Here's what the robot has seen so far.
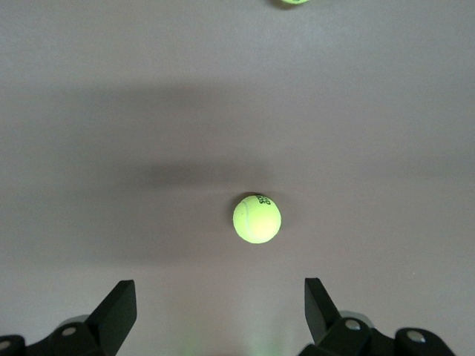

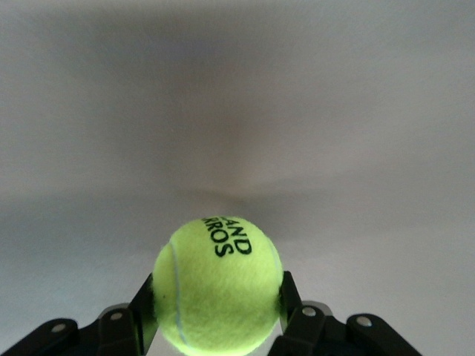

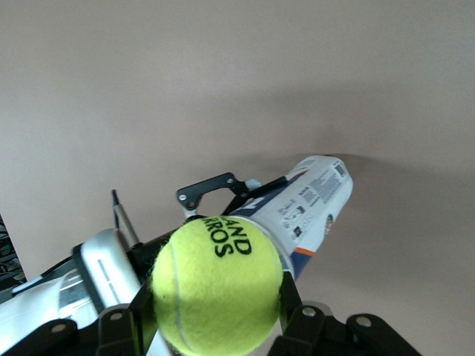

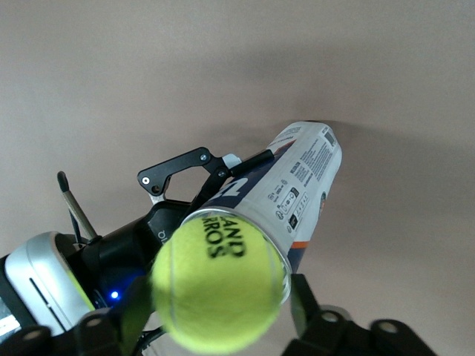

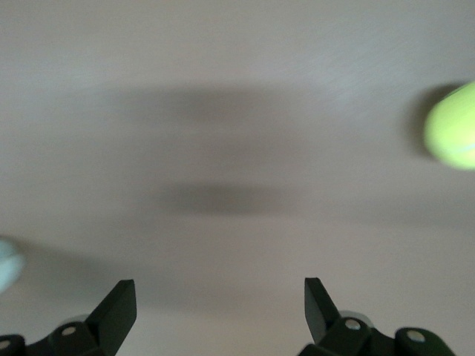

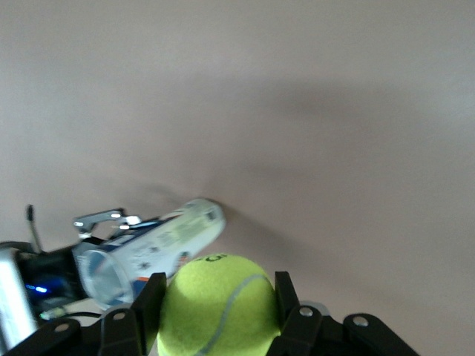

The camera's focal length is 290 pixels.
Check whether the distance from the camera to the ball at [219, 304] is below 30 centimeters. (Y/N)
Y.

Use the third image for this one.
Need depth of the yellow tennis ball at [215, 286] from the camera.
12.7 centimeters.

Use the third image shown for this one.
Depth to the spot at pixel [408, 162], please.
31.9 centimeters.

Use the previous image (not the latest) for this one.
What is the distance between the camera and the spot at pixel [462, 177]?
26.1 centimeters.

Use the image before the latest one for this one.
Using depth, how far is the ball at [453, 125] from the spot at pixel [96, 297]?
42.8 centimeters.

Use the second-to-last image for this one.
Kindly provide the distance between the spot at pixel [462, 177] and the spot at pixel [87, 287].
43.7 centimeters.

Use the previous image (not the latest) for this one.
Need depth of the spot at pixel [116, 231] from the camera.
33.4 centimeters.

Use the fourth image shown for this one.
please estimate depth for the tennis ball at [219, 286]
12.9 centimeters.

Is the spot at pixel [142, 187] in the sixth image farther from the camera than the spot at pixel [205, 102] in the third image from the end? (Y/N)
Y.

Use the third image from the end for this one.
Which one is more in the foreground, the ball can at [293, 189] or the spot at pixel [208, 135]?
The ball can at [293, 189].

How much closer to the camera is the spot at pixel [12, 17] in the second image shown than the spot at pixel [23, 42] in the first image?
21.0 centimeters.

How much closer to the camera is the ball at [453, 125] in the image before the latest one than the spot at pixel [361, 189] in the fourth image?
10.1 centimeters.

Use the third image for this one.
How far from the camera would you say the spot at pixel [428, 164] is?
30.9 centimeters.

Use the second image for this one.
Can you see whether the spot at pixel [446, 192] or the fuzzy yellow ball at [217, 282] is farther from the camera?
The spot at pixel [446, 192].

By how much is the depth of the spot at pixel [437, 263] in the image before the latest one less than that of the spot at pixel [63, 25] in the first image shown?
4.8 centimeters.

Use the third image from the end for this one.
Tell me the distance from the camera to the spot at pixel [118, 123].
44.0 centimeters.

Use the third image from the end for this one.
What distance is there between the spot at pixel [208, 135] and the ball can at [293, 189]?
21.7 centimeters.

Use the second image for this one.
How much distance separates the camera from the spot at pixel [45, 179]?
18.1 centimeters.

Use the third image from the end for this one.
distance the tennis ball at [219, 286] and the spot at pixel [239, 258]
1.6 centimeters.

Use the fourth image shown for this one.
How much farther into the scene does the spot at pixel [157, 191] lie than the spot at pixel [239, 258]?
8.8 centimeters.

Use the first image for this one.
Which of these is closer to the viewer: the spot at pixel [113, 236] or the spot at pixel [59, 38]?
The spot at pixel [59, 38].

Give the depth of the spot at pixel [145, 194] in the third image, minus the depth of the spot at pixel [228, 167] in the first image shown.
15.0 centimeters.

